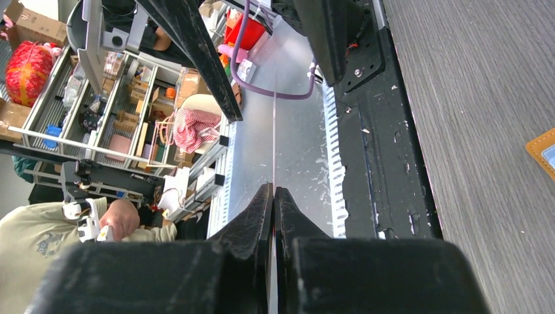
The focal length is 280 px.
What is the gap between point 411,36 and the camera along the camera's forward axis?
34.5 centimetres

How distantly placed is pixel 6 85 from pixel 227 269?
433.7 cm

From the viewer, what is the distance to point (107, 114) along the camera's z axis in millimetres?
3574

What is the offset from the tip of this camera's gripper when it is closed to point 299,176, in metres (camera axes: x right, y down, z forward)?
(0.036, 0.013, 0.308)

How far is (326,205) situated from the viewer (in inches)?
15.24

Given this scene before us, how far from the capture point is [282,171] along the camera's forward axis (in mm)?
507

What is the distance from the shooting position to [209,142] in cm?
168.7

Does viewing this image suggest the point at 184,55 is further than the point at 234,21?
Yes

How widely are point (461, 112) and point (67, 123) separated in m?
4.025

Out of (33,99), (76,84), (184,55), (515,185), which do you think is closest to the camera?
(515,185)

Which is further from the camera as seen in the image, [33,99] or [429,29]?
[33,99]

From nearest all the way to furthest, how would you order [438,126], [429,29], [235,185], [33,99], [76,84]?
[438,126]
[429,29]
[235,185]
[33,99]
[76,84]

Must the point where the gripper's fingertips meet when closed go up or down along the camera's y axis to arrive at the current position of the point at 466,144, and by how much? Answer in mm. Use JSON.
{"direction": "up", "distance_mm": 29}

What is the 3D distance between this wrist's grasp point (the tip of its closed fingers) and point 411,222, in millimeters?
195

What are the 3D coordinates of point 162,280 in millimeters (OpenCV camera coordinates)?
(-13, 13, 31)

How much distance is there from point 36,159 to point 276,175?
3759 millimetres

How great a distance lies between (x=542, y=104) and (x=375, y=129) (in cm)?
15.9

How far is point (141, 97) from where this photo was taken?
3.917m

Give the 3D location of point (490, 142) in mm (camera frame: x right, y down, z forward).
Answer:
(181, -13, 240)

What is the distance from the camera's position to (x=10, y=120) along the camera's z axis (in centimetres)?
303.9

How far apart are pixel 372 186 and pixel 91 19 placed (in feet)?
1.842

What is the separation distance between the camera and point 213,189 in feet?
2.516

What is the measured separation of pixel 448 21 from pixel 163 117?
164.47 inches

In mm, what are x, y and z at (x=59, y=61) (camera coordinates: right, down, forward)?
(-2644, -1166, 3364)

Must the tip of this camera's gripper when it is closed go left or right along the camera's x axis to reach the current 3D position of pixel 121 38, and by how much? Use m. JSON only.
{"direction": "left", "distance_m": 0.390}

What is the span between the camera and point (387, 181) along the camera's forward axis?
318 millimetres

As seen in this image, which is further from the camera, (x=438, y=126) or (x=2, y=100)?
(x=2, y=100)
